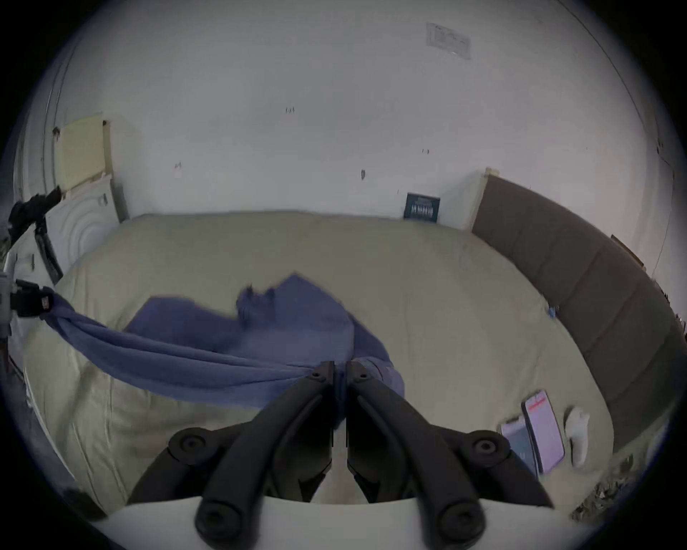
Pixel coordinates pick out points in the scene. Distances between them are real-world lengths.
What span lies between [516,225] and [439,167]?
44.4cm

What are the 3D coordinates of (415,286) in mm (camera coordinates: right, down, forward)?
(168, 26, 458)

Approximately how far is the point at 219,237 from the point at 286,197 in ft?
1.314

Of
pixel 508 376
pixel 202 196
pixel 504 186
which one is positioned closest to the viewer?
pixel 508 376

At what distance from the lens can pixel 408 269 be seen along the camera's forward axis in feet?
1.688

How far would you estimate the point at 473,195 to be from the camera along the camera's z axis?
2.791 ft

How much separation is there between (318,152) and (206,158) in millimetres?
559

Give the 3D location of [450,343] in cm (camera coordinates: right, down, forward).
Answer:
(19.7, 12.4, 32.8)

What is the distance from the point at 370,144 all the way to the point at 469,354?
2.768 ft

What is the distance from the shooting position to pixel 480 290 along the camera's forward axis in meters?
0.455

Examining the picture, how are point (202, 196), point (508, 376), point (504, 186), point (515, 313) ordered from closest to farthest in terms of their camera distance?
point (508, 376), point (515, 313), point (504, 186), point (202, 196)

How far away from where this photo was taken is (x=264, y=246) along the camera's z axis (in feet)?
1.842

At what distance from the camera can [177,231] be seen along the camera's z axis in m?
0.625

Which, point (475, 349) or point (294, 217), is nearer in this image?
point (475, 349)

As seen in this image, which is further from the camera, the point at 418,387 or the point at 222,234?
the point at 222,234

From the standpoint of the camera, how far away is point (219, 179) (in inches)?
31.57

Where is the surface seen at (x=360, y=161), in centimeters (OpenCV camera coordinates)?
(7.6, -49.7, 80.0)

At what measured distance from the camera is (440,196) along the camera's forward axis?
88.1 centimetres

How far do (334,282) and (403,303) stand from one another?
156 millimetres

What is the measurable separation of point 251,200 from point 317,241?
520 millimetres

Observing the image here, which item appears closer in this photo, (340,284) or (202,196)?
(340,284)

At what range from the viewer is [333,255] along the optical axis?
21.59 inches

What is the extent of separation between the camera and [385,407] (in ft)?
0.215
